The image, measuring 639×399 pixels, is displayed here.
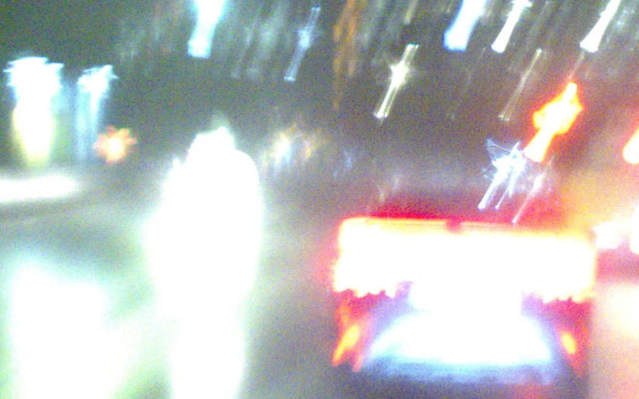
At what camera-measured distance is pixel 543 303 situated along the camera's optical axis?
12.4 m

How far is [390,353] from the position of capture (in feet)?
41.0

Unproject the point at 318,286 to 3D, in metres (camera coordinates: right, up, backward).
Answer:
(0.00, -0.54, -12.50)

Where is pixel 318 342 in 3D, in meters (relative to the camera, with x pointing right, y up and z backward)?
(-0.01, -0.88, -12.54)

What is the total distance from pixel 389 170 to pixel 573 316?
147 cm

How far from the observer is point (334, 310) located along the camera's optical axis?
41.0 feet

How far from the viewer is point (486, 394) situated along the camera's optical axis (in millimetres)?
12427

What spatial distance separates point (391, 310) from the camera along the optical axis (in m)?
12.5

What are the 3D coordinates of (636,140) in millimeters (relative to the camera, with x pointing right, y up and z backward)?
(5752, 1062, -36535)

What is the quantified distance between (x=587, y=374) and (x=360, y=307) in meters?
1.45

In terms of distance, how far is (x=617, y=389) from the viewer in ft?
40.6

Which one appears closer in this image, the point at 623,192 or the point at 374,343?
the point at 374,343

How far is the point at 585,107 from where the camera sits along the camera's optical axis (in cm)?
3675

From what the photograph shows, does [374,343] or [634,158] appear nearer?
[374,343]

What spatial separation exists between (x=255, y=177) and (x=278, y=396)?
5654cm

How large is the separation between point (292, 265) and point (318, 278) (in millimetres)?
213

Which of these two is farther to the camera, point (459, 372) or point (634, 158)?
point (634, 158)

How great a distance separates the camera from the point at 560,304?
12.4 metres

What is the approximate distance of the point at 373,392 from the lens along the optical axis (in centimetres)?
1256

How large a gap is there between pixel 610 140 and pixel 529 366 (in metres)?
24.7

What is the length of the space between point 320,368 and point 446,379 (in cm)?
78
